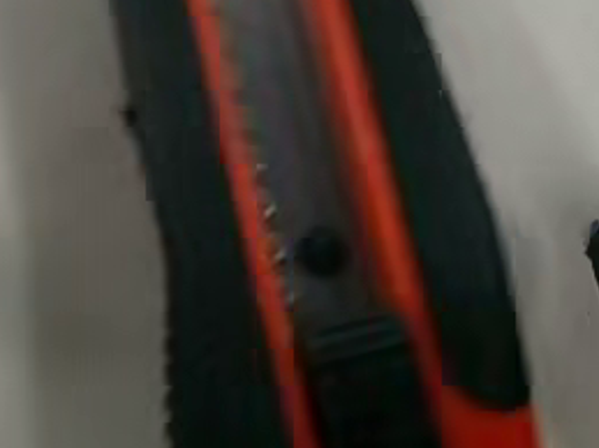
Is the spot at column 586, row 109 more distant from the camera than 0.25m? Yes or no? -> No.
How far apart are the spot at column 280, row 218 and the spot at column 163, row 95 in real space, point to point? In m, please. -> About 0.018m.
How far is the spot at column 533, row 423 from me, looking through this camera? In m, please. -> About 0.090m.
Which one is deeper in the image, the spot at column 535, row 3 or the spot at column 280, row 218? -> The spot at column 535, row 3.
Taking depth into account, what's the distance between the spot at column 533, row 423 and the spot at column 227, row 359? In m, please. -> About 0.030m.
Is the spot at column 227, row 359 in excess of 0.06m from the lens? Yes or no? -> Yes.
